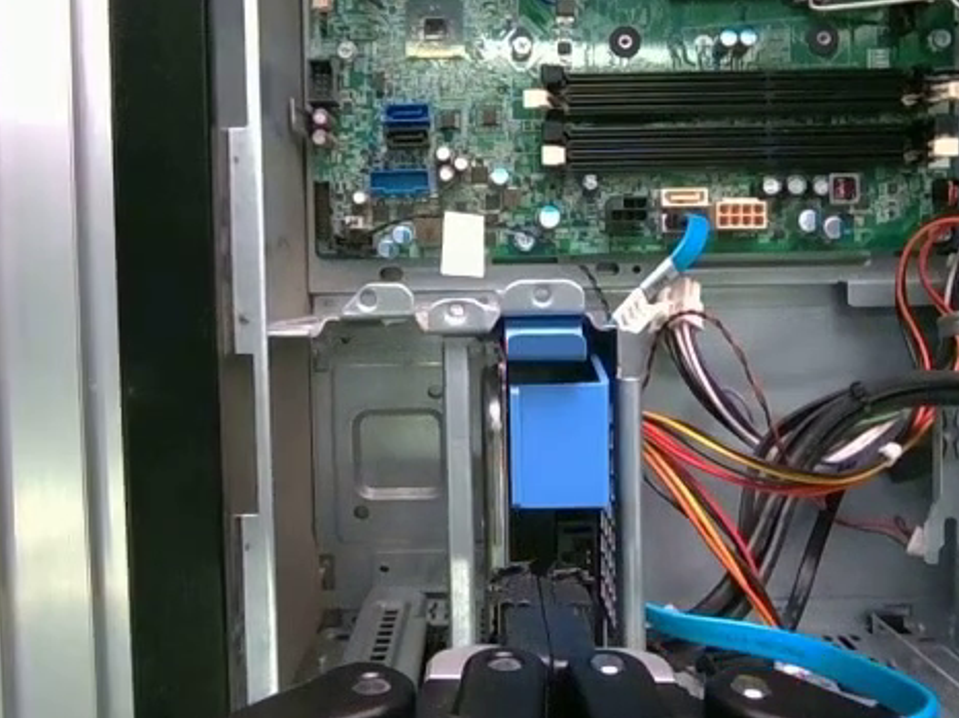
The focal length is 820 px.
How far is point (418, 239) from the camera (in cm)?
31.2
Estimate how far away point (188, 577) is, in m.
0.157
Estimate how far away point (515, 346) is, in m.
0.167
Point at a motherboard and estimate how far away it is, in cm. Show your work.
Pixel: (564, 48)
Opposite edges: (309, 36), (953, 36)
Size in the image = 953 - 309 = 644 px
Real size ≈ 24.6 cm
Depth = focal length * real size / size in the image = 820 * 24.6 / 644 = 31.3 cm
